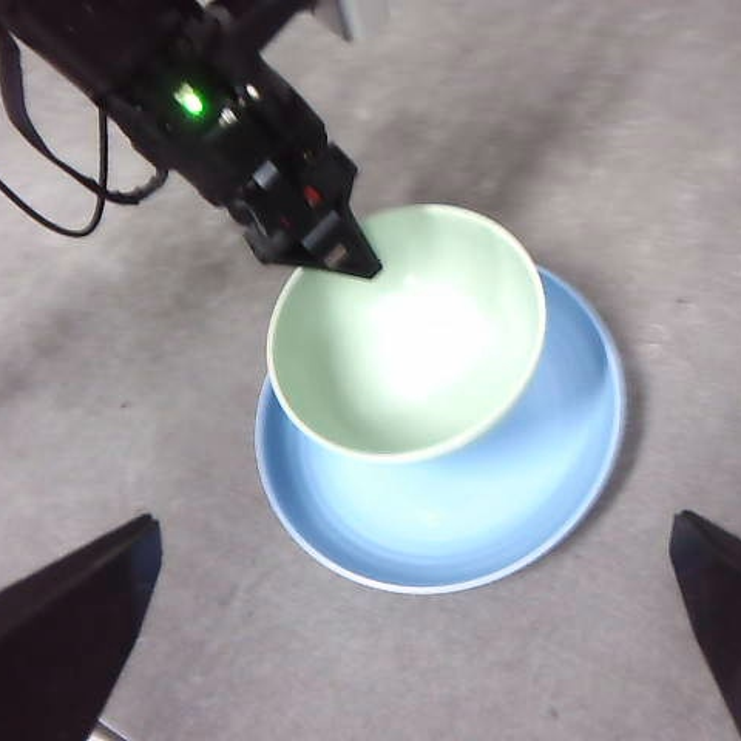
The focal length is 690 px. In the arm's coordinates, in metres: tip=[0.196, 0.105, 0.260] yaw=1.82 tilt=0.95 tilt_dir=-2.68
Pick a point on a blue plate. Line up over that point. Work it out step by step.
Blue plate: at (456, 521)
Where the gripper would land: (562, 695)
Error right in the picture ≈ -0.044 m
Error up in the picture ≈ 0.081 m
Picture right, in the arm's axes = (cos(yaw), sin(yaw)) = (cos(1.82), sin(1.82)) = (-0.247, 0.969)
Picture up, in the arm's axes = (-sin(yaw), cos(yaw)) = (-0.969, -0.247)
Move = error right * picture right + error up * picture up = -0.044 * (-0.247, 0.969) + 0.081 * (-0.969, -0.247) = (-0.068, -0.063) m
New position = tip + move = (0.196, 0.105) + (-0.068, -0.063) = (0.128, 0.042) m
Length of the move = sqrt((-0.068)^2 + (-0.063)^2) = 0.093 m
Lined up before the move (within 0.02 m)? 0.093 >= 0.02, so no
